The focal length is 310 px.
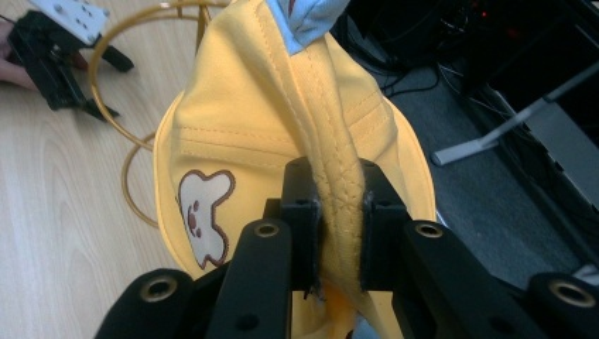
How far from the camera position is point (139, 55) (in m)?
0.48

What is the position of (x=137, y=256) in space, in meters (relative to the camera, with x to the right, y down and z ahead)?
(-0.184, 0.099, 0.350)

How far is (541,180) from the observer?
1692mm

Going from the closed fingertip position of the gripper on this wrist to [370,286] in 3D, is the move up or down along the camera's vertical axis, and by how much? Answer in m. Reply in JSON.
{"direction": "down", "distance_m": 0.023}

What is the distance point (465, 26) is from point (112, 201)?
1.93 metres

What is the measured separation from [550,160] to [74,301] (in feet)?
7.54

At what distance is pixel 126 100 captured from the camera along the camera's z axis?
1.428 ft

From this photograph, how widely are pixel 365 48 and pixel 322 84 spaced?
1837mm

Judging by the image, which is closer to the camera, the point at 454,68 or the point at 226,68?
the point at 226,68

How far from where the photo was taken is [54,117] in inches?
15.47

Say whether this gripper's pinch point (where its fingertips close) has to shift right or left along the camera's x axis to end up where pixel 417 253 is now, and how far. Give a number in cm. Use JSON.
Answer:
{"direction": "right", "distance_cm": 1.6}

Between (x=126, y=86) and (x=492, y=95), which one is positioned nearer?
(x=126, y=86)

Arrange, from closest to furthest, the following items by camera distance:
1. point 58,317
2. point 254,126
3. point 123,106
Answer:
point 254,126, point 58,317, point 123,106

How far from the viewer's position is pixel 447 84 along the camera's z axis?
1840 mm

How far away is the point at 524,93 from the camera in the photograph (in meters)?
1.79

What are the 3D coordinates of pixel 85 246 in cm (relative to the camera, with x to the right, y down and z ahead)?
(-23.6, 8.5, 33.8)

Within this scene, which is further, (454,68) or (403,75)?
(454,68)

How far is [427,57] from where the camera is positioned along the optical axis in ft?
6.03

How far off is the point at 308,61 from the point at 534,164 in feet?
7.01

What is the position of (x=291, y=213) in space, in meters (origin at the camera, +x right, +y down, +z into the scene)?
(-0.002, 0.011, 0.079)

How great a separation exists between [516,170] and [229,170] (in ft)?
6.45

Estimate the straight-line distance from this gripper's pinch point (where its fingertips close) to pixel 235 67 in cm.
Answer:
6.1

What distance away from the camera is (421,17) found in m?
1.41

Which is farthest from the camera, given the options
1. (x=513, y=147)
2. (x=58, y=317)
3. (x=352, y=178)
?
(x=513, y=147)

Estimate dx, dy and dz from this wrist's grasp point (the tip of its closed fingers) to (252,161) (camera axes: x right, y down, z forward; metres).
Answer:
(-0.028, -0.012, 0.014)

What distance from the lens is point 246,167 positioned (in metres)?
0.13

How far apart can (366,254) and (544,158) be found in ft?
7.36
